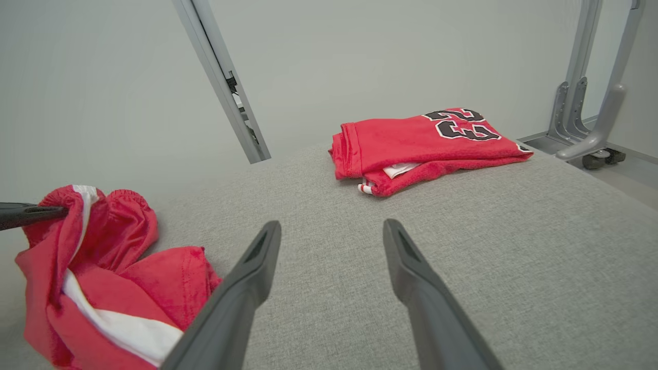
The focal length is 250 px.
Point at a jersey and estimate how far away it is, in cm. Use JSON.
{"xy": [421, 141], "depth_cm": 31.3}
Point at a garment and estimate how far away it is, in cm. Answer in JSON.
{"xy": [103, 277], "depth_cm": 20.7}
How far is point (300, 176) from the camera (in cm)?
36.4
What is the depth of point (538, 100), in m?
0.812
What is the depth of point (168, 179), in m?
0.745
